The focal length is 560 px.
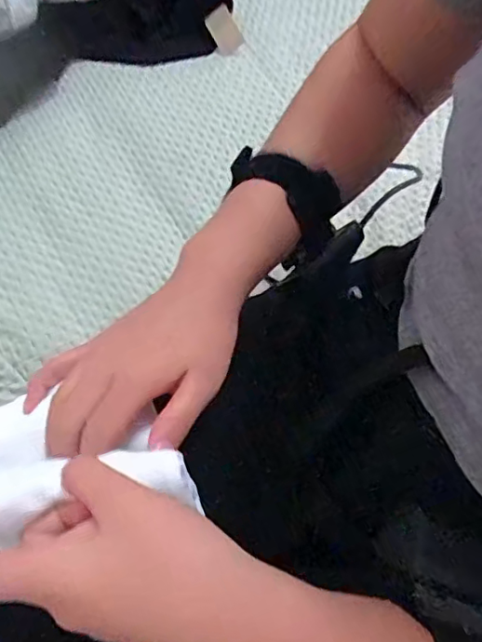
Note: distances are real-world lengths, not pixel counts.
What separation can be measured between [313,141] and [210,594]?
0.299 metres

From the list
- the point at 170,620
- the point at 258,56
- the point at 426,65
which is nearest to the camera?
the point at 170,620

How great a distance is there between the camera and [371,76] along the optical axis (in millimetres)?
407

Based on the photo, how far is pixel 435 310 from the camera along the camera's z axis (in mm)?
319

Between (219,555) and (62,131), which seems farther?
(62,131)

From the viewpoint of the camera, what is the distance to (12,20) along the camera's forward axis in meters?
0.620

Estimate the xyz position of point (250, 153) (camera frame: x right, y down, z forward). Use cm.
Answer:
(0.2, -11.2, 40.4)

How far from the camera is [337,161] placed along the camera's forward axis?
16.17 inches

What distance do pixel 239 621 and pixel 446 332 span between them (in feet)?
0.599

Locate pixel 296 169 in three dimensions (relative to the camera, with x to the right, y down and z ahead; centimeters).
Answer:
(3.2, -9.9, 39.8)

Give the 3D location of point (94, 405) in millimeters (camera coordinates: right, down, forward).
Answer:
(-87, 50, 314)

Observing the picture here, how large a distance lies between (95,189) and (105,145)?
6.7 centimetres

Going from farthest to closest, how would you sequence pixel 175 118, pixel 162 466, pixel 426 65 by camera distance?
1. pixel 175 118
2. pixel 426 65
3. pixel 162 466

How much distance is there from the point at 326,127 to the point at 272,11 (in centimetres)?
49.7

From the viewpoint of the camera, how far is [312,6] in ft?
2.724

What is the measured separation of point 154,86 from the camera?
27.37 inches

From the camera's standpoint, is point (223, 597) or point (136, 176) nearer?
point (223, 597)

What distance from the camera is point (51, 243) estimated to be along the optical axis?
1.824 feet

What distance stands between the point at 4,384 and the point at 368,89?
366 millimetres

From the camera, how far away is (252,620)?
21.7 centimetres

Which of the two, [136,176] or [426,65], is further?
[136,176]

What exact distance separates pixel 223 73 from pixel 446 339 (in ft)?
1.772

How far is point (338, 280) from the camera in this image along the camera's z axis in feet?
1.340
